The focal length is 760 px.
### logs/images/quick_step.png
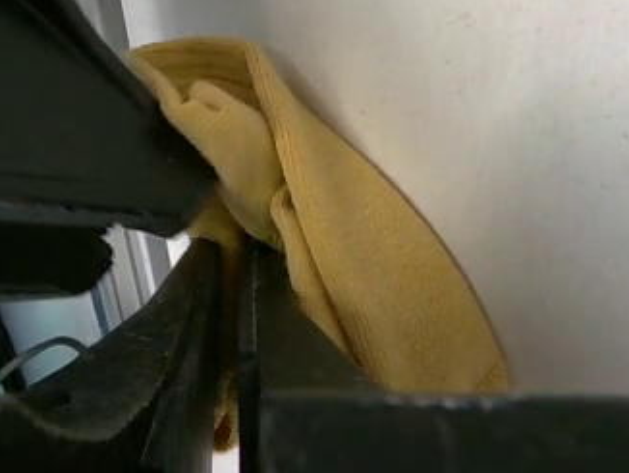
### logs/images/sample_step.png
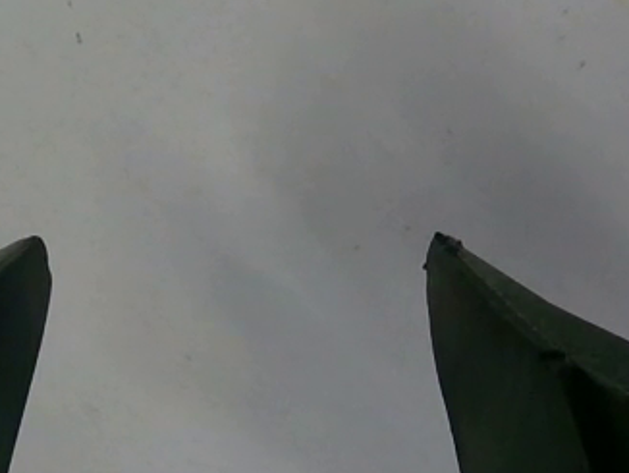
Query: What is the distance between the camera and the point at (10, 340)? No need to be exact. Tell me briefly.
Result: 13 centimeters.
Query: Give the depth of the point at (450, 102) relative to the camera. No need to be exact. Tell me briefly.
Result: Estimated at 22 centimeters.
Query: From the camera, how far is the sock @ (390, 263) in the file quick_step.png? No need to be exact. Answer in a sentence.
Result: I'd estimate 12 centimeters.
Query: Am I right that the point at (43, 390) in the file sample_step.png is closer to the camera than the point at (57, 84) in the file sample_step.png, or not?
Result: no
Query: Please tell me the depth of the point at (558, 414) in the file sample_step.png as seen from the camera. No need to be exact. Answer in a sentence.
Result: It's roughly 9 centimeters from the lens.
